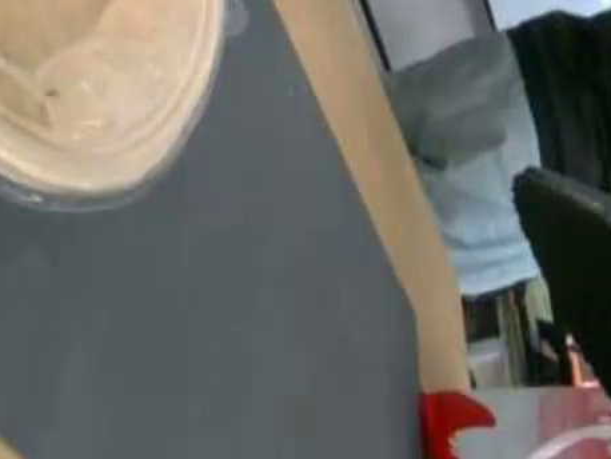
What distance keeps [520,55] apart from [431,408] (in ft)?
2.336

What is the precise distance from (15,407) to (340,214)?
452mm

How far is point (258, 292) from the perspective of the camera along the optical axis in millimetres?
442

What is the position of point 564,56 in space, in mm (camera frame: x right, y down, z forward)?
(466, -240, 1276)

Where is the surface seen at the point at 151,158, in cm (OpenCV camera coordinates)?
(-5.7, -1.9, 23.3)

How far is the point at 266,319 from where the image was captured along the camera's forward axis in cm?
44.6

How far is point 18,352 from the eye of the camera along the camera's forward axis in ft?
0.766

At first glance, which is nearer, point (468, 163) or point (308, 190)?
point (308, 190)

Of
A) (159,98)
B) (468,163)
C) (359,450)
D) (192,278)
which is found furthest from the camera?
(468,163)

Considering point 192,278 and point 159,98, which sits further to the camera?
point 192,278

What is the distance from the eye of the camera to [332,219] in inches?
24.56

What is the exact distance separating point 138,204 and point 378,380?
38.6cm

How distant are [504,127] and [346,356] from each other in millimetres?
809

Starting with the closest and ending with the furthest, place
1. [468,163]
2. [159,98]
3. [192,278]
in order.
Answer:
1. [159,98]
2. [192,278]
3. [468,163]

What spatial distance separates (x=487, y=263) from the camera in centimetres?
138.2

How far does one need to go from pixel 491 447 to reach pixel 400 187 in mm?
310

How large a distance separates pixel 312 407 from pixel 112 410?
23.6 centimetres

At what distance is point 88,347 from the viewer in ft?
0.894

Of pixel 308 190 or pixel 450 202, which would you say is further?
pixel 450 202

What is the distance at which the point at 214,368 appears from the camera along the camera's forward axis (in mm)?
370

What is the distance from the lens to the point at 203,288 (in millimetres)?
373

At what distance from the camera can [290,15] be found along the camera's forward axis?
62.7cm

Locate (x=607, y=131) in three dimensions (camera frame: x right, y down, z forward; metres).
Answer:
(0.511, -0.130, 1.222)
